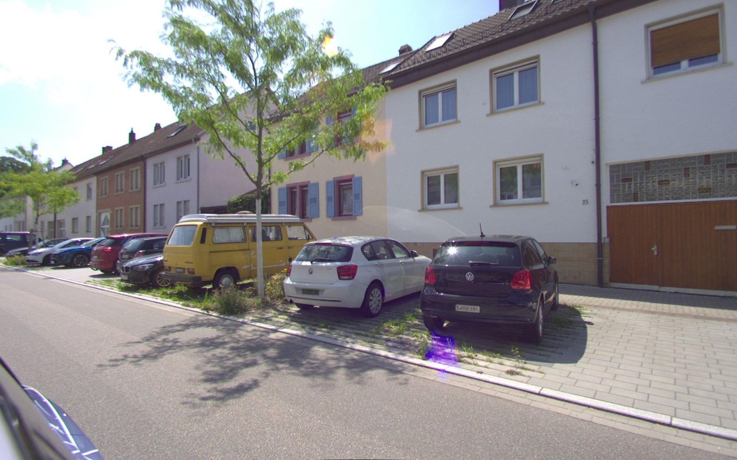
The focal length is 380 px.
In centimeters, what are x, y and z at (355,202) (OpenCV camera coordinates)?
(-31, -102, 1562)

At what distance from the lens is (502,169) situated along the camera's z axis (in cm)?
1235

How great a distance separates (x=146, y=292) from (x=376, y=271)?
7.19m

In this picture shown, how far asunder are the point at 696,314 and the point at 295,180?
48.8ft

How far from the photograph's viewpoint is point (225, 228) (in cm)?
993

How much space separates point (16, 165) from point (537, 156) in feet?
88.9

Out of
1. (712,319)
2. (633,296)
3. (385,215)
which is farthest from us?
(385,215)

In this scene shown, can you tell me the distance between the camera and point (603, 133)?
395 inches

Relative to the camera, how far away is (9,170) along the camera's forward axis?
1978 centimetres

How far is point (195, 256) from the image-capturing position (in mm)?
9189

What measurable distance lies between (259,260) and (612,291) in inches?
350

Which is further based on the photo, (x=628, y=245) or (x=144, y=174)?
(x=144, y=174)

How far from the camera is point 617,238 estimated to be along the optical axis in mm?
9924

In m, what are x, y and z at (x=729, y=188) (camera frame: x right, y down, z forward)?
(8.17, -0.86, 8.53)

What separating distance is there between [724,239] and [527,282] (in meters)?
7.03

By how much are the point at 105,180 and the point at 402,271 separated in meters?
36.2

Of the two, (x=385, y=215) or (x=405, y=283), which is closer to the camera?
(x=405, y=283)

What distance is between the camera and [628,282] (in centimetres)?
972

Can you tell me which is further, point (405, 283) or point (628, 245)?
point (628, 245)

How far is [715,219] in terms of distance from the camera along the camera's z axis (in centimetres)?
870

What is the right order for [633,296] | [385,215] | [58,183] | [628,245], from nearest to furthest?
[633,296], [628,245], [385,215], [58,183]

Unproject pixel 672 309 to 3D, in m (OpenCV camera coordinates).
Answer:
(5.68, 1.44, 7.01)

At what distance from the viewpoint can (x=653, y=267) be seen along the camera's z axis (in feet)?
30.9
